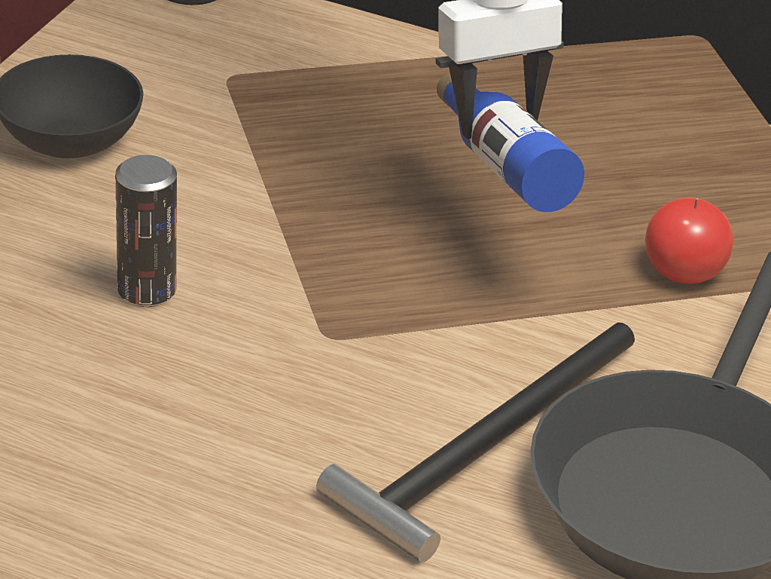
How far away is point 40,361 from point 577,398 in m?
0.463

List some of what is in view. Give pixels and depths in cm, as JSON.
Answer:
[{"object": "bottle", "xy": [519, 149], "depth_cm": 181.9}, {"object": "bowl", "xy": [69, 104], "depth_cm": 210.4}]

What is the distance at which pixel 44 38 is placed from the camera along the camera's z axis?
222.0cm

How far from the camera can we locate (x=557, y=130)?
2.144 meters

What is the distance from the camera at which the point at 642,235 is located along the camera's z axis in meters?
2.006

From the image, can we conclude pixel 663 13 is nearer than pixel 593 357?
No

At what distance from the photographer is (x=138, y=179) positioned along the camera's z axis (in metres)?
1.794

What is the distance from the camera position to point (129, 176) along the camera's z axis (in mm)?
1796

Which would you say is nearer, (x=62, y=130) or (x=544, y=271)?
(x=544, y=271)

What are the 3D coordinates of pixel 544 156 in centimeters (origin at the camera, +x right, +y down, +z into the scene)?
(13.7, -11.5, 179.9)

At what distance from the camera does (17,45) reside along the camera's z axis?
137.38 inches

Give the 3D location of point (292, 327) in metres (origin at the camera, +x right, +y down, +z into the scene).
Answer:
(-0.083, 0.034, 1.861)

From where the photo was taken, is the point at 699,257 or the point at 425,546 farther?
the point at 699,257

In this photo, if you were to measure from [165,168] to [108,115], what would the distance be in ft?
0.997

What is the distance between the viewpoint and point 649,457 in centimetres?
174.8

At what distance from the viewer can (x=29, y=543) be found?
1628 millimetres

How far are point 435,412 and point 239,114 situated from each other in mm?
487

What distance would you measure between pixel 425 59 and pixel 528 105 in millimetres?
346
